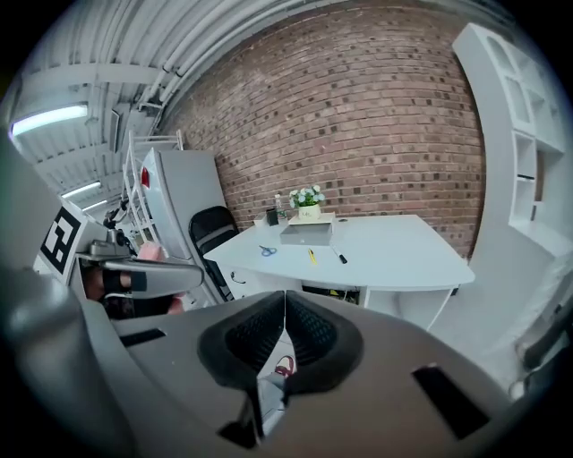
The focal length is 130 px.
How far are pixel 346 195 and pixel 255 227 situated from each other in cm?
72.2

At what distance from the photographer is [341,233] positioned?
2.189 ft

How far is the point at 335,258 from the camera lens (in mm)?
483

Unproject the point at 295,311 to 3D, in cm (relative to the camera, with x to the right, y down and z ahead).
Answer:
(0.6, 6.0, 8.6)

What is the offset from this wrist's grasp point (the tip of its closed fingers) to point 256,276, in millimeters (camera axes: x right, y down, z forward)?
(-151, 206, 553)

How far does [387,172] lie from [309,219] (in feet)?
1.888

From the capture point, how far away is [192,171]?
0.913m

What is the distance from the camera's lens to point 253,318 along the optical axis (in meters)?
0.065

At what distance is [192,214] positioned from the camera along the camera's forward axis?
925mm

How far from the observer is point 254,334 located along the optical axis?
0.064m

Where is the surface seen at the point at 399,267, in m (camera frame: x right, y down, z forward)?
(0.356, 0.132, 0.347)

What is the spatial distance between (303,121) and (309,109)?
9.0 centimetres

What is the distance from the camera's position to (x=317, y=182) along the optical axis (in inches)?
35.39

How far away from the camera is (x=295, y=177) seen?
3.125 ft

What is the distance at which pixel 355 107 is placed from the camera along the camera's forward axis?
613 mm

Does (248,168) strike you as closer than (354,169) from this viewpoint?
No

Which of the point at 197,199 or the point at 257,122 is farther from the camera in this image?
the point at 197,199

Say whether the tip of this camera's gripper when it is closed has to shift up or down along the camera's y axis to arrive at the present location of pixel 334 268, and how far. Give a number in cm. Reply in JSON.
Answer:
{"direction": "down", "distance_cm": 9.0}

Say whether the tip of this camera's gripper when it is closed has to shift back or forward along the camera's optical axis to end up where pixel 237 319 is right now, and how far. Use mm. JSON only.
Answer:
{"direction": "back", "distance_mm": 50}

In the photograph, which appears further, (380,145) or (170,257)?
(170,257)

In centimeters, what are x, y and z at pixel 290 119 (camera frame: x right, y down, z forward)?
(2.1, -74.5, 79.8)

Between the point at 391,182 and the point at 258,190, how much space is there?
992 millimetres

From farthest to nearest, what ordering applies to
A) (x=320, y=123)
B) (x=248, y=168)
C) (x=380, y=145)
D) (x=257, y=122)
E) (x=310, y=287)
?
(x=310, y=287) > (x=248, y=168) > (x=257, y=122) > (x=320, y=123) > (x=380, y=145)

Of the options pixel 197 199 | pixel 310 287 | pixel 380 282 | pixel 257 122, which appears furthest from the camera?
pixel 310 287

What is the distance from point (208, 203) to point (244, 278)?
748mm

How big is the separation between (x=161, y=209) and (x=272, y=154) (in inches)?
37.22

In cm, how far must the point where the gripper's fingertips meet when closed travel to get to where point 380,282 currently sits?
36.6
